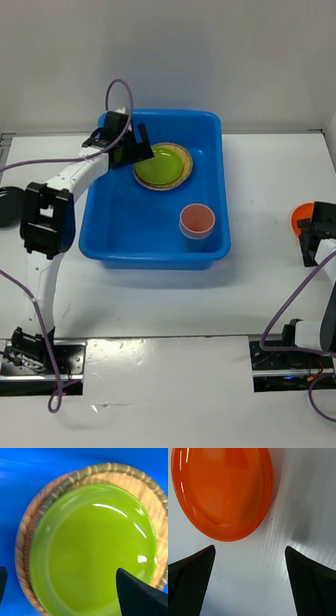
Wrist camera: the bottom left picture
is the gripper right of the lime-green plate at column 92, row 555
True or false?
False
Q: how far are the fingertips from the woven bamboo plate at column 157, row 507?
5.7 inches
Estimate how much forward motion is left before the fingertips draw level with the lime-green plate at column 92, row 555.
1.5 inches
